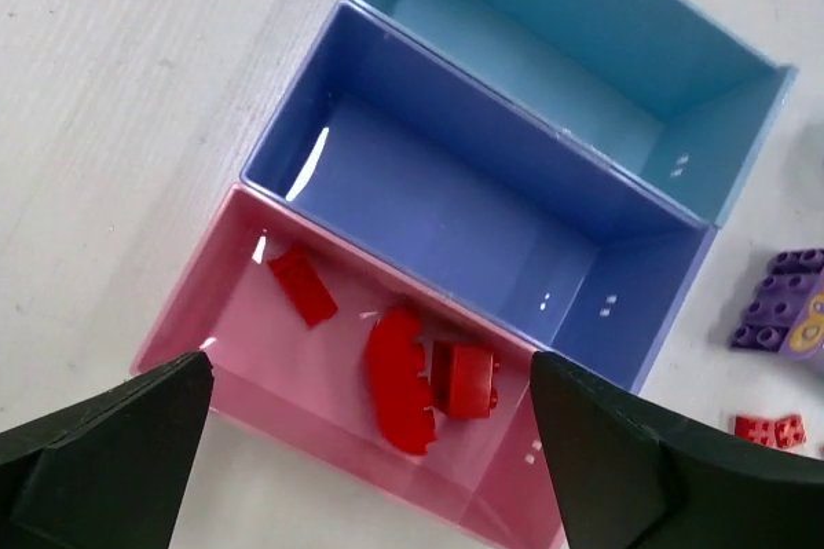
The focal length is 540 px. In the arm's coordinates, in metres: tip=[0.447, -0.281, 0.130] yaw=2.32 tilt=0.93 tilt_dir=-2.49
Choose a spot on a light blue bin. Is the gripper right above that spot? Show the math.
Light blue bin: at (593, 48)
Where the gripper would land: (345, 347)
Offset right in the picture: about 0.117 m
Offset up in the picture: about 0.141 m
Picture right, in the arm's axes = (cos(yaw), sin(yaw)) = (cos(2.32), sin(2.32)) = (-0.681, 0.732)
Picture up, in the arm's axes = (-sin(yaw), cos(yaw)) = (-0.732, -0.681)
Move = offset right * picture right + offset up * picture up = 0.117 * (-0.681, 0.732) + 0.141 * (-0.732, -0.681) = (-0.183, -0.010) m
Target = tip + move = (0.447, -0.281) + (-0.183, -0.010) = (0.264, -0.291) m
Distance to move = sqrt((-0.183)^2 + (-0.010)^2) = 0.183 m
Lined up (within 0.02 m)? 0.183 >= 0.02, so no
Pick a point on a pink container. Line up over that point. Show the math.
Pink container: at (290, 380)
Where the gripper would land: (345, 347)
Offset right in the picture: about -0.025 m
Offset up in the picture: about -0.015 m
Picture right, in the arm's axes = (cos(yaw), sin(yaw)) = (cos(2.32), sin(2.32)) = (-0.681, 0.732)
Picture up, in the arm's axes = (-sin(yaw), cos(yaw)) = (-0.732, -0.681)
Move = offset right * picture right + offset up * picture up = -0.025 * (-0.681, 0.732) + (-0.015) * (-0.732, -0.681) = (0.028, -0.008) m
Target = tip + move = (0.447, -0.281) + (0.028, -0.008) = (0.475, -0.289) m
Distance to move = sqrt(0.028^2 + (-0.008)^2) = 0.029 m
Lined up to begin with (within 0.02 m)? 0.029 >= 0.02, so no
